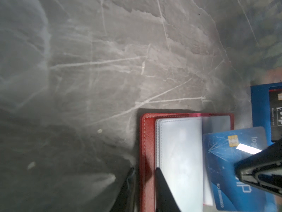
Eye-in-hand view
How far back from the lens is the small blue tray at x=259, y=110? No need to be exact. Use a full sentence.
The camera is separated from the small blue tray at x=259, y=110 by 22 cm.
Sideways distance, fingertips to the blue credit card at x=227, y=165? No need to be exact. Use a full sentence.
Laterally, the blue credit card at x=227, y=165 lies away from the gripper tips by 8 cm to the right.
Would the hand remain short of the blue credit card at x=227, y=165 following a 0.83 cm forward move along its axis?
Yes
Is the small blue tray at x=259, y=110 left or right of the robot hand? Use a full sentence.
Relative to the end effector, the small blue tray at x=259, y=110 falls on the right.
